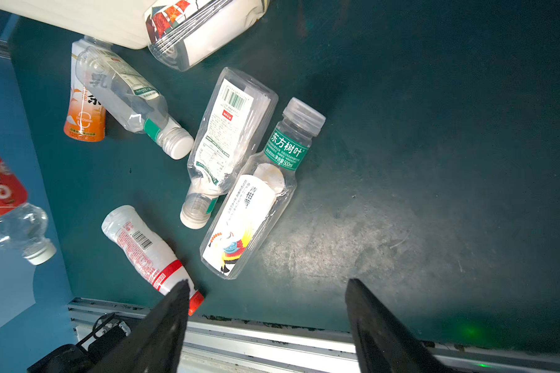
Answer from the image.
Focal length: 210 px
Please estimate how far the white cap at pixel (305, 117) lies ahead of the gripper tips along its pointing axis. (Unit: millimetres)
Something like 132 mm.
Within 27 mm, is the end effector aimed at the white cap at pixel (305, 117)?
No.
